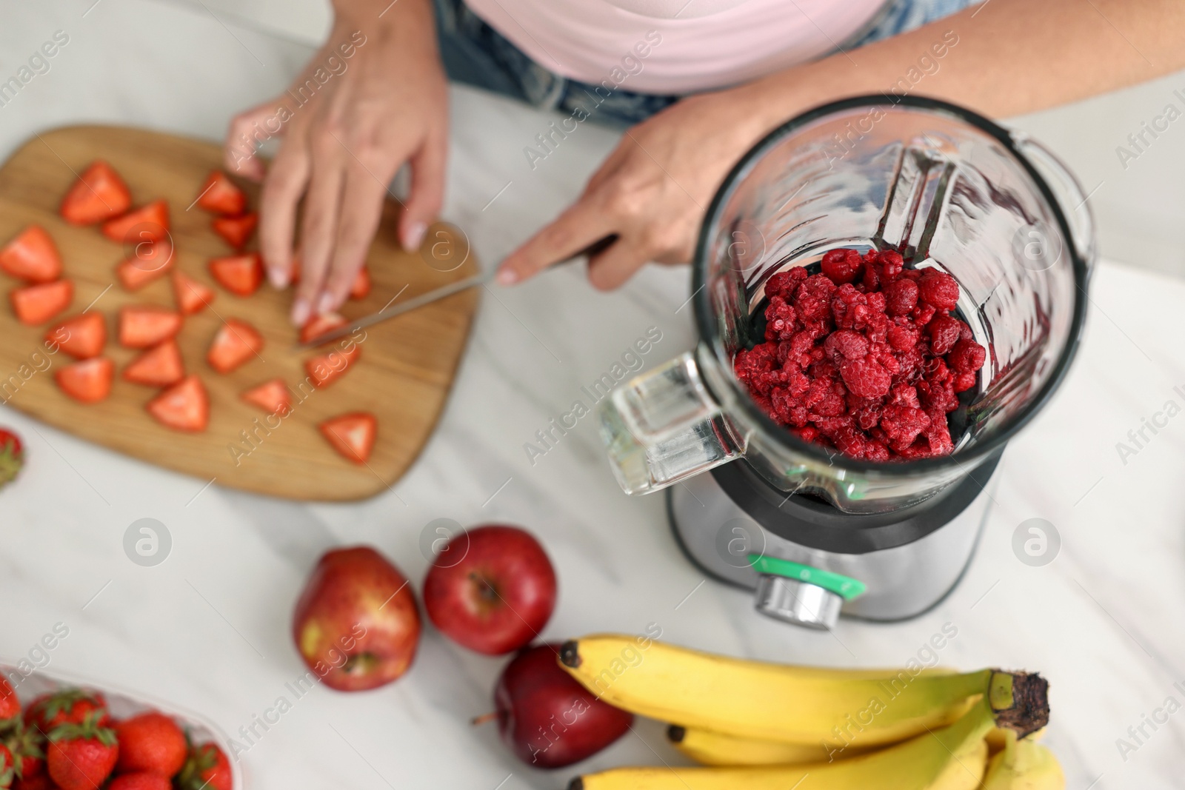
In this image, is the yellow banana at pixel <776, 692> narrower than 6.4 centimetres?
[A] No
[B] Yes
B
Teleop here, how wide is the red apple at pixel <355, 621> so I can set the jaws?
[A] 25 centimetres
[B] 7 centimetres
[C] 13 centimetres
B
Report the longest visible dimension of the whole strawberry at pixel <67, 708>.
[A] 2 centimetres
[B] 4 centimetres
B
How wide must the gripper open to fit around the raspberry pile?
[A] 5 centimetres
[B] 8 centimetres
B
